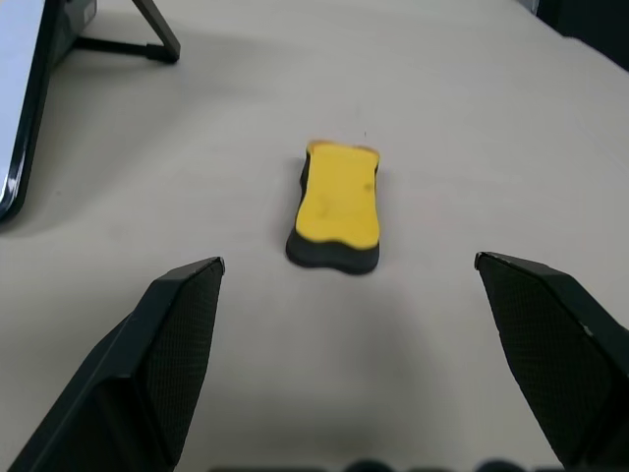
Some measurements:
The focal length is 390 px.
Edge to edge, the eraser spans 3.4 cm.
